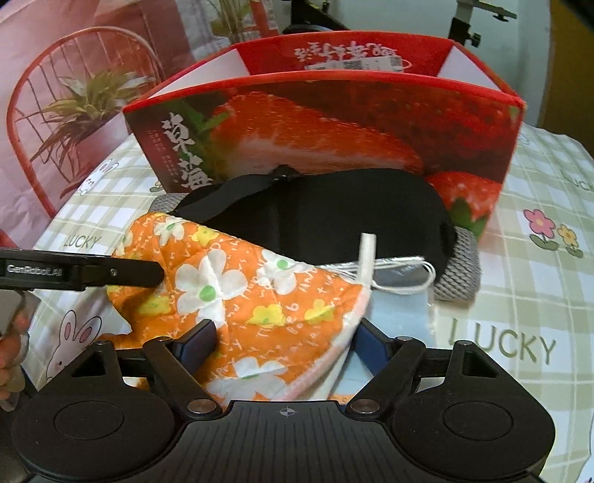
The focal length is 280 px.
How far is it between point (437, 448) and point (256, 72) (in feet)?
1.44

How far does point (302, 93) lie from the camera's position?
14.3 cm

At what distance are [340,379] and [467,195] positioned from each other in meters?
0.14

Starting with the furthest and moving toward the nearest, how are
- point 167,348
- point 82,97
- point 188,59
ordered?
point 188,59, point 82,97, point 167,348

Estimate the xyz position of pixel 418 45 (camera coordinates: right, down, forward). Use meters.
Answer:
(0.163, -0.259, 0.231)

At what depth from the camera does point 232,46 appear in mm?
308

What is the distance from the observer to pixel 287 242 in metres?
0.19

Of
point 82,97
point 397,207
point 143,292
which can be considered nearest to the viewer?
point 397,207

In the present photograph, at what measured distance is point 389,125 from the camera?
139 millimetres

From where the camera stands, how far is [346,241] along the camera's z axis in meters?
0.17

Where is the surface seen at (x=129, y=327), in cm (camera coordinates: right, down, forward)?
(-13.4, 5.8, 20.8)

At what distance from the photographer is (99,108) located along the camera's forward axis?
1.478ft

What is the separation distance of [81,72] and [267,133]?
1.855ft

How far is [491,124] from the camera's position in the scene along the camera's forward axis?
108 mm

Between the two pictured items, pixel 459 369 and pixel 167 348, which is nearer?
pixel 459 369

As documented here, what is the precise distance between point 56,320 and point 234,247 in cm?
25.4

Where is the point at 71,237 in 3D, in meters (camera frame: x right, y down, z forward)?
(-0.312, -0.033, 0.319)

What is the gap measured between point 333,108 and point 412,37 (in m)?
0.23

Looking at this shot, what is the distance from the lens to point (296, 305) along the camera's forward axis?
13.8 centimetres

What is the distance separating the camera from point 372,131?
0.15 m

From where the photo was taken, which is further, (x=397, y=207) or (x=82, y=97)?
(x=82, y=97)

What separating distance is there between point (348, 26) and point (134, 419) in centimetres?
140.5

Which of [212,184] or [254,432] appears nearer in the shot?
[254,432]
